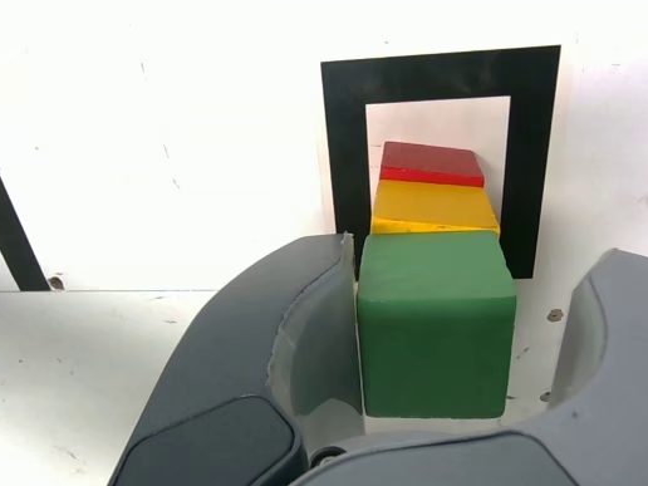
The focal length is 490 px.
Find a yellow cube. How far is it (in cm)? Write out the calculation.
Position in the image: (407, 206)
Edge pixels: (374, 206), (491, 207)
Span in pixels = √((491 - 374)² + (207 - 206)²) = 117 px
Actual span ≈ 4.0 cm
Depth = focal length · actual span / span in pixels = 490 · 4.0 / 117 = 16.8 cm
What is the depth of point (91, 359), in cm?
30.4
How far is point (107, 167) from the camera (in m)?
0.24
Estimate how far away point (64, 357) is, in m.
0.31
